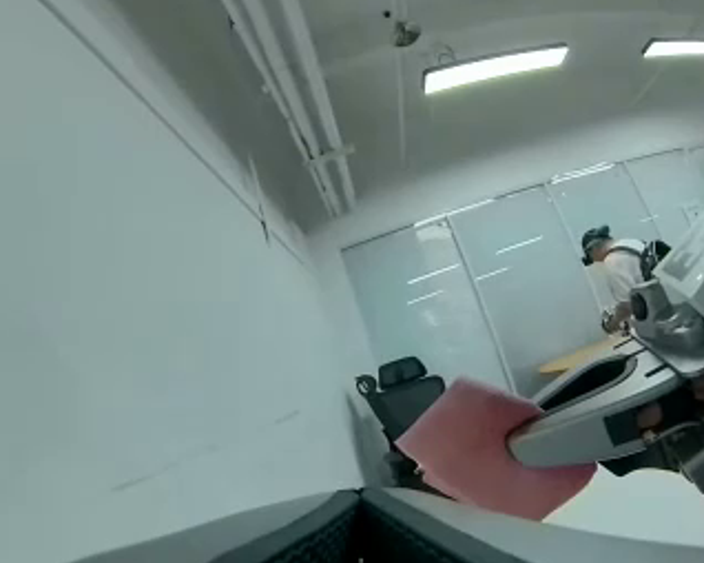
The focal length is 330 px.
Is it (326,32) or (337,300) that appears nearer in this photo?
(326,32)

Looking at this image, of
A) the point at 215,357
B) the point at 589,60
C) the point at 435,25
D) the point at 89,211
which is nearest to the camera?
the point at 89,211

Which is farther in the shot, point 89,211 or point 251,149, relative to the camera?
point 251,149

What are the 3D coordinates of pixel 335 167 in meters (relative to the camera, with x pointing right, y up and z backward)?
(-0.137, 0.967, -2.787)

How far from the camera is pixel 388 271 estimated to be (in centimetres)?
326.8

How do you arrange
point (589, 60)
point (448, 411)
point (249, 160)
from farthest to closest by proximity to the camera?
point (589, 60) > point (249, 160) > point (448, 411)

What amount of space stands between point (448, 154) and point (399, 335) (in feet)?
6.533

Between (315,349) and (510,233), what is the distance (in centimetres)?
226.6

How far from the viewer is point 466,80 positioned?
2.348 meters

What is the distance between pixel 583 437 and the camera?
0.142m

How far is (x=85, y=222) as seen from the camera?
0.601 metres

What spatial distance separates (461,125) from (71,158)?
3687 millimetres

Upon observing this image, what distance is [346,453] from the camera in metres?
1.928

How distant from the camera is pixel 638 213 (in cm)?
301.7

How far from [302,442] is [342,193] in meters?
2.453

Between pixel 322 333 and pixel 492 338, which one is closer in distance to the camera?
pixel 322 333

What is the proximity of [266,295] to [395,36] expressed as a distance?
5.833 ft

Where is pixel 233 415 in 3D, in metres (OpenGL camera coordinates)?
(-0.351, -0.388, -0.892)

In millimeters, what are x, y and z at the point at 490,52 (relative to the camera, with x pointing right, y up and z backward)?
(1243, 2124, -2689)

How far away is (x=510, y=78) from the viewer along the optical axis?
3.046 m

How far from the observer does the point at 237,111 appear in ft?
7.716

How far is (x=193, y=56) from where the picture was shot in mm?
1766

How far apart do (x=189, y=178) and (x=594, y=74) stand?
435.6 centimetres
